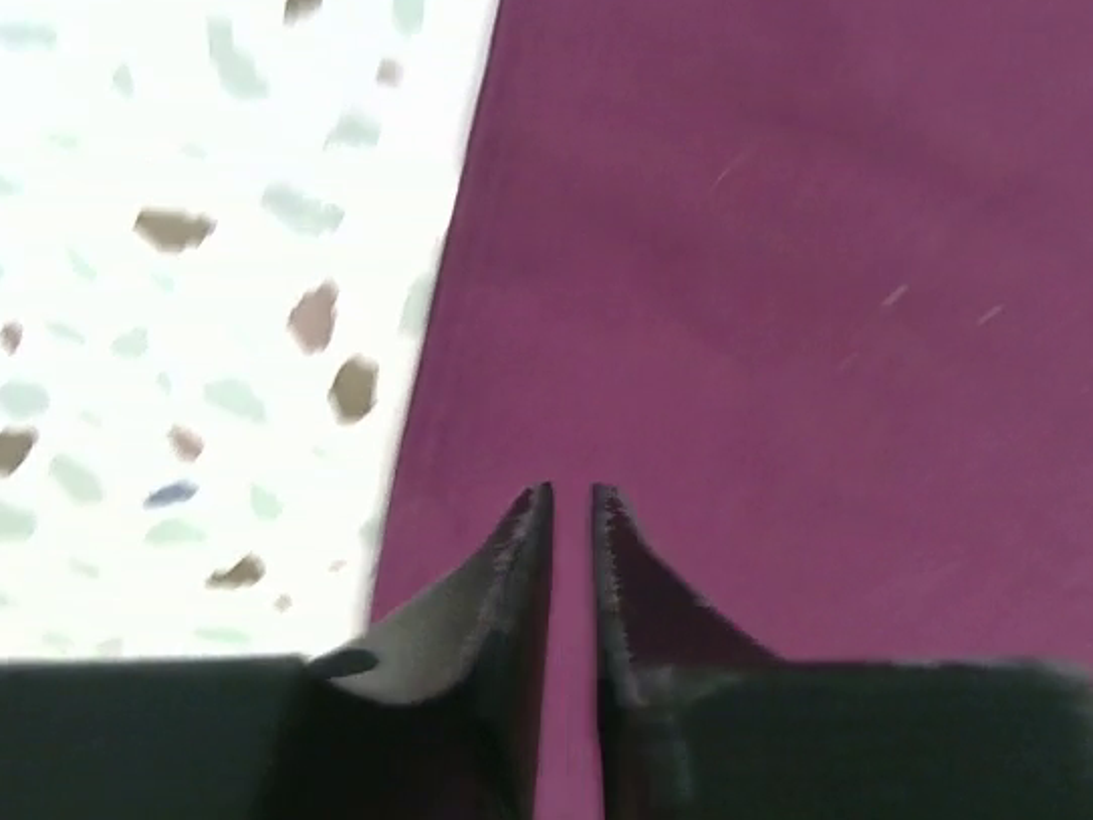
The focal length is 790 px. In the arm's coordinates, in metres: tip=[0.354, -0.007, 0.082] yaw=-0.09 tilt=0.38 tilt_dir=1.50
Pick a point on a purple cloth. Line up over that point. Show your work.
Purple cloth: pixel (839, 150)
Where the gripper would land: (586, 339)
Gap right in the picture ≈ 0.061 m
Gap up in the picture ≈ 0.051 m
Picture right, in the arm's axes = (cos(yaw), sin(yaw)) = (cos(-0.09), sin(-0.09)) = (0.996, -0.090)
Picture up, in the arm's axes = (-sin(yaw), cos(yaw)) = (0.090, 0.996)
Move = gap right × picture right + gap up × picture up = 0.061 × (0.996, -0.090) + 0.051 × (0.090, 0.996) = (0.065, 0.045) m
Goal = tip + move = (0.354, -0.007) + (0.065, 0.045) = (0.419, 0.038) m
Length of the move = √(0.065² + 0.045²) = 0.079 m
Lined up already (within 0.02 m)? 0.079 ≥ 0.02, so no
